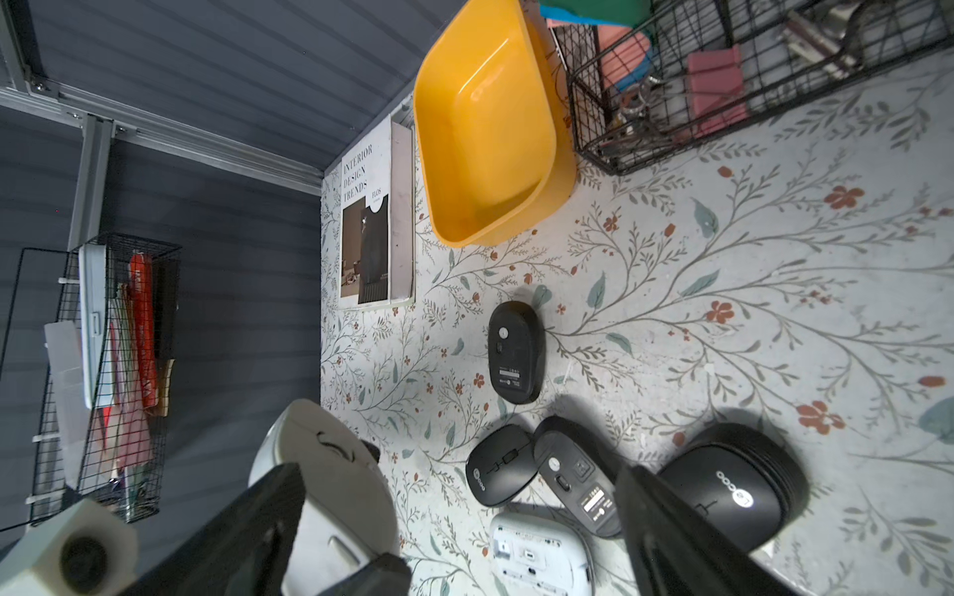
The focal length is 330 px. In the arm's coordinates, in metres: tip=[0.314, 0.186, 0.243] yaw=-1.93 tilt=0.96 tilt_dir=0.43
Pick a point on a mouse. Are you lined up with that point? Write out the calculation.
Mouse: at (501, 466)
Where the gripper would land if lowered straight down: (683, 398)
Offset right in the image ≈ -0.161 m
Offset up in the image ≈ -0.078 m
Image right, in the arm's axes = (cos(yaw), sin(yaw)) = (cos(-1.93), sin(-1.93)) = (-0.352, -0.936)
Image up, in the arm's axes = (-sin(yaw), cos(yaw)) = (0.936, -0.352)
Move = offset right × image right + offset up × image up = -0.161 × (-0.352, -0.936) + (-0.078) × (0.936, -0.352) = (-0.016, 0.178) m
New position = tip + move = (0.314, 0.186) + (-0.016, 0.178) = (0.298, 0.364) m
Length of the move = √((-0.016)² + 0.178²) = 0.179 m
Lined up (within 0.02 m)? 0.179 ≥ 0.02, so no
